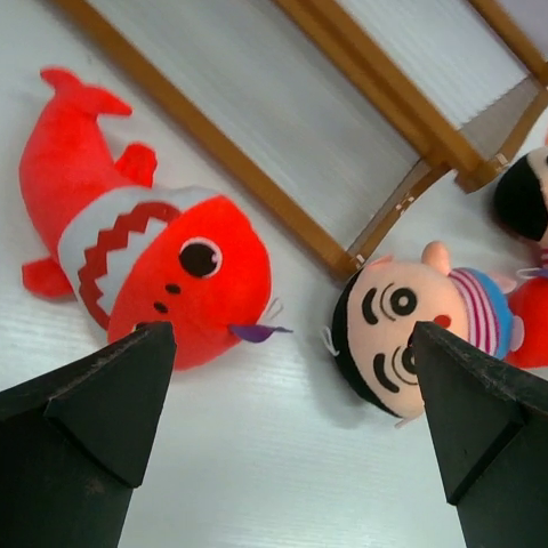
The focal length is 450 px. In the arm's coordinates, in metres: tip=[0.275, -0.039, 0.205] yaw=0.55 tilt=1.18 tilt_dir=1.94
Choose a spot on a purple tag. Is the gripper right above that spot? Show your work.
Purple tag: at (252, 333)
Where the gripper would land: (209, 360)
Error right in the picture ≈ 0.021 m
Error up in the picture ≈ 0.014 m
Picture right, in the arm's axes = (cos(yaw), sin(yaw)) = (cos(0.55), sin(0.55)) = (0.853, 0.523)
Picture up, in the arm's axes = (-sin(yaw), cos(yaw)) = (-0.523, 0.853)
Move = error right × picture right + error up × picture up = 0.021 × (0.853, 0.523) + 0.014 × (-0.523, 0.853) = (0.011, 0.023) m
Goal = tip + move = (0.275, -0.039) + (0.011, 0.023) = (0.286, -0.016) m
Distance to move = √(0.011² + 0.023²) = 0.025 m
Lined up (within 0.02 m)? 0.025 ≥ 0.02, so no
